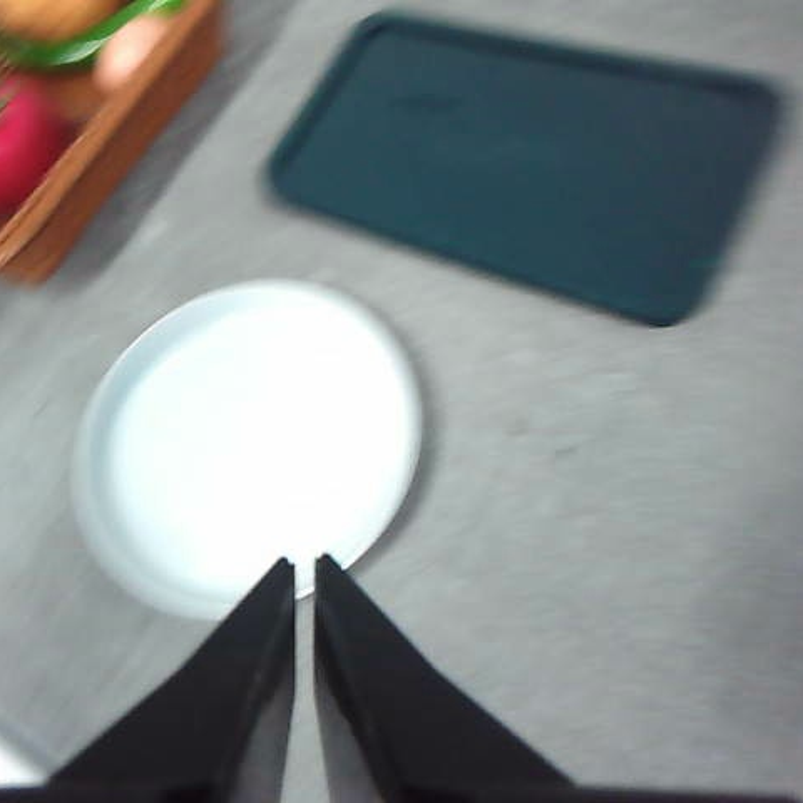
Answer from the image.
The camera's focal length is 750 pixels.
The lateral shift required before the jaws line up with the tomato seen at column 0, row 141 is 0.190 meters to the left.
From the viewpoint of this photo, the tomato seen at column 0, row 141 is 0.479 meters away.
Looking through the camera, the white plate seen at column 256, row 442 is about 0.406 meters away.
Measured sideways from the fingers, the position of the white plate seen at column 256, row 442 is 0.024 meters to the left.
